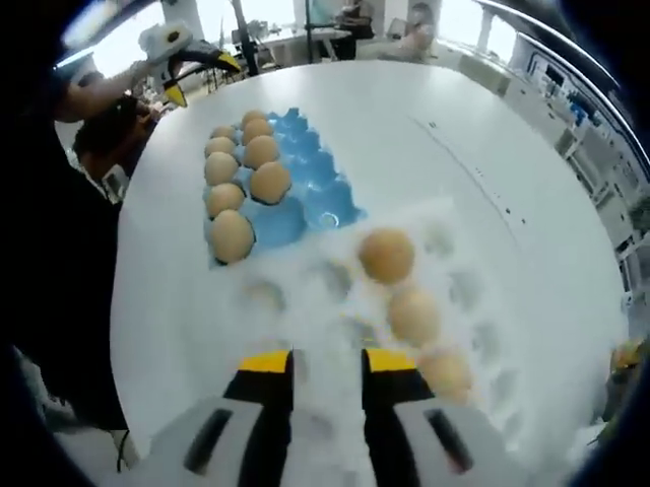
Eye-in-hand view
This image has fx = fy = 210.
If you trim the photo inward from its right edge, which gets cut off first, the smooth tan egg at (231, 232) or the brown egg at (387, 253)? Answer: the brown egg
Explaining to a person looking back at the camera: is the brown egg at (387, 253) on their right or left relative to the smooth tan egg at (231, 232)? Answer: left
